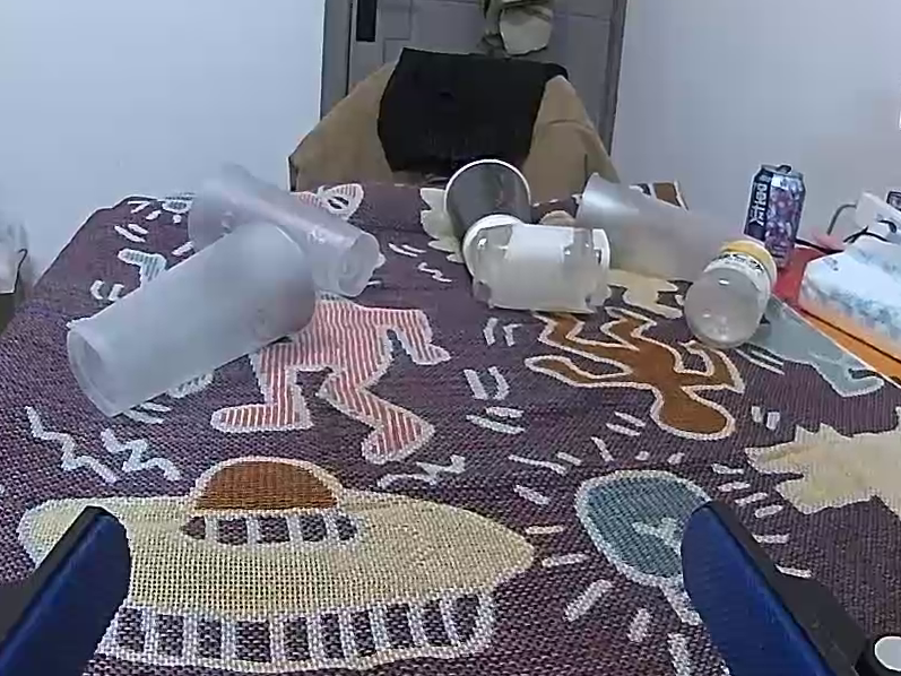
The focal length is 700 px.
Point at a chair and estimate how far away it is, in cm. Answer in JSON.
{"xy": [351, 140], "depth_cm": 125.0}
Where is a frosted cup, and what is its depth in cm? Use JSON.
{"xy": [188, 315], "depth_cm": 40.4}
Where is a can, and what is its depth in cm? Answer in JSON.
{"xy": [772, 208], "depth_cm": 70.7}
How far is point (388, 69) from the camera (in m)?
1.27
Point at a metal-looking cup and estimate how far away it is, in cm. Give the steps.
Location: (487, 190)
Endpoints: (445, 209), (527, 184)
Size in the image = √((527 - 445)² + (209 - 184)²) = 86 px
Physical size ≈ 8.4 cm
Distance = focal length · physical size / size in the image = 700 · 8.4 / 86 = 68.4 cm
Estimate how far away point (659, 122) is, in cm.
180.6
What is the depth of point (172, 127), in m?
1.82
